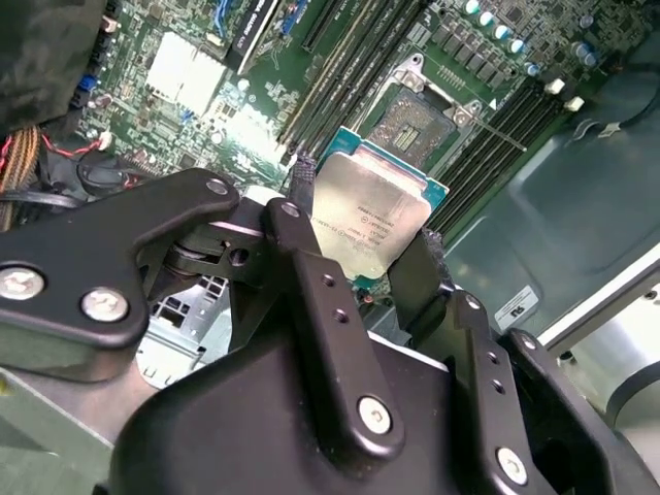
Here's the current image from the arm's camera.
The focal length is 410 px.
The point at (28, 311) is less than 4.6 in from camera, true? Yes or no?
yes
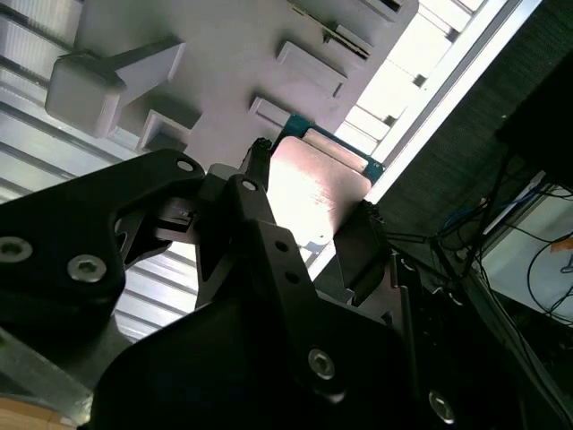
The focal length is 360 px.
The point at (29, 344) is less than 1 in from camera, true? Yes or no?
no
